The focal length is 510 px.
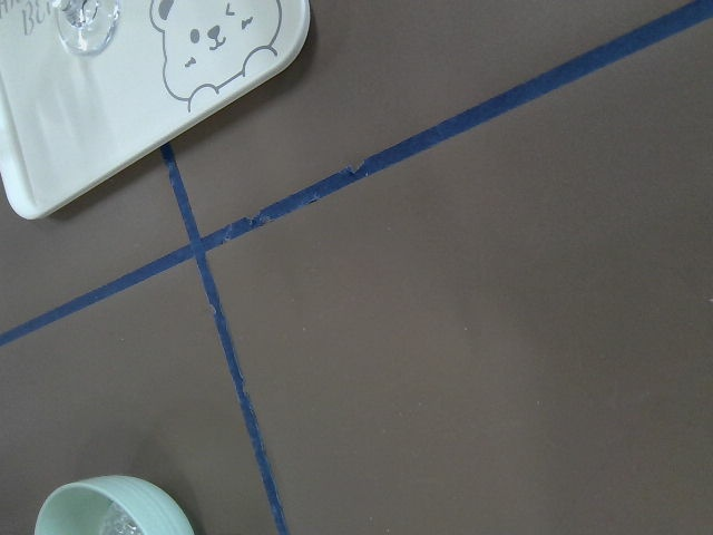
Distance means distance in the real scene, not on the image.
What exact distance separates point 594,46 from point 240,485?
13.49 inches

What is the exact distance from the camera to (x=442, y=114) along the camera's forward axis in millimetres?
279

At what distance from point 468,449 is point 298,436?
0.367ft

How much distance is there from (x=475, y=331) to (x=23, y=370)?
1.333 ft

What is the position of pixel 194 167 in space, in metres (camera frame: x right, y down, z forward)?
(-0.113, -0.068, 0.356)

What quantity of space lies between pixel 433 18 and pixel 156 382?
12.33 inches

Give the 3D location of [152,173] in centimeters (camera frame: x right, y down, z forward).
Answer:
(-14.9, -6.7, 37.4)

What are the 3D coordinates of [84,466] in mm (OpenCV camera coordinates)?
(-229, 168, 431)

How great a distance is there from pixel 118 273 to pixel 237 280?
0.115 m

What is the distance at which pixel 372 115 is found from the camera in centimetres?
29.7

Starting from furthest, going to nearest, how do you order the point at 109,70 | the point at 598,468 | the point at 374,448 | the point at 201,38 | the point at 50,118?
the point at 50,118 > the point at 109,70 > the point at 201,38 > the point at 374,448 > the point at 598,468

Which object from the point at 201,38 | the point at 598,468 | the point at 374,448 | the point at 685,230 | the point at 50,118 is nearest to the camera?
the point at 685,230

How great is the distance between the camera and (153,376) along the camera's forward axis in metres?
0.388

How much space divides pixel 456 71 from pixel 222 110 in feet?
0.517

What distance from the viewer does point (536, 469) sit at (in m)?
0.272

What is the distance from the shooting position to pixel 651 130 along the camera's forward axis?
0.238 meters

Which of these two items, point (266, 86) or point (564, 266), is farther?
point (266, 86)

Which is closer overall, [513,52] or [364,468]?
[513,52]

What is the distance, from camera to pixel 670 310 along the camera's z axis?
24.0 centimetres

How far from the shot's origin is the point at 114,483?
0.351 meters

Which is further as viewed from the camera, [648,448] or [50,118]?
[50,118]

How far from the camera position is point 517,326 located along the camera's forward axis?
0.271 metres

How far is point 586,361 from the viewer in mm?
257
